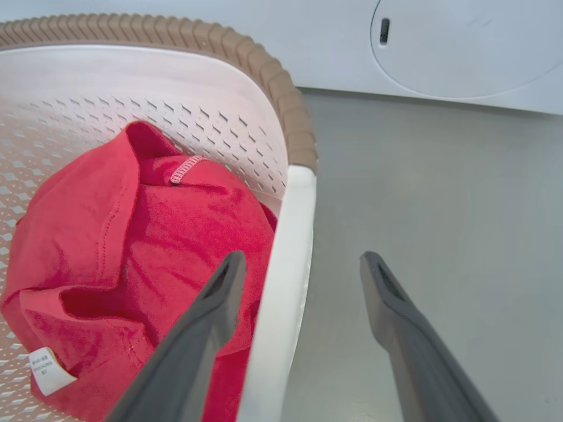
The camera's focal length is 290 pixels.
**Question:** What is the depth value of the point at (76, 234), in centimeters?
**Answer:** 18.6 cm

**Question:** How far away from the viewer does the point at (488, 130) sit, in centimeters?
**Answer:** 22.3 cm

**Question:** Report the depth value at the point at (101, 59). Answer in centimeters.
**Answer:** 17.7 cm

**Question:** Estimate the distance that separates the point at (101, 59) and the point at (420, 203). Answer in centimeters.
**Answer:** 23.4 cm

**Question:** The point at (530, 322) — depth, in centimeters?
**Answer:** 18.0 cm

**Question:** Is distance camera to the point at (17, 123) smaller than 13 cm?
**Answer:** no

